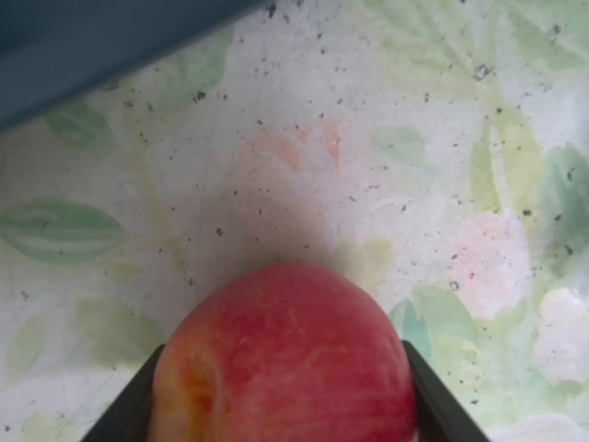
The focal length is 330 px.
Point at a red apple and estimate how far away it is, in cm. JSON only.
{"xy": [285, 398], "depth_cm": 6.4}
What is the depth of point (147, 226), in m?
0.104
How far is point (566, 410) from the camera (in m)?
0.140
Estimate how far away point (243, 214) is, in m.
0.107
